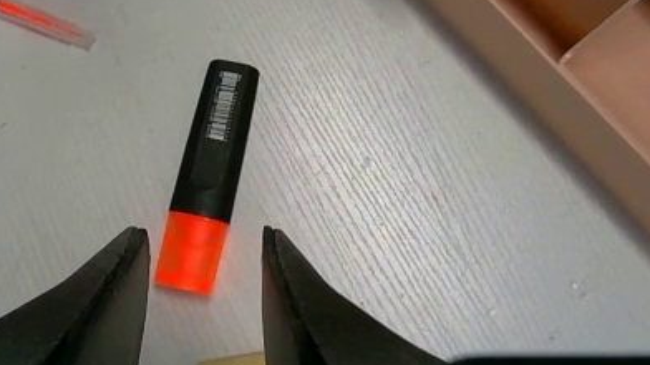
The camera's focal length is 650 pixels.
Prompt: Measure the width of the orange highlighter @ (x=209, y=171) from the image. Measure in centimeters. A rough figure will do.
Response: 3 cm

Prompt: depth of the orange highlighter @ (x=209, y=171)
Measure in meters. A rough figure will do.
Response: 0.28 m

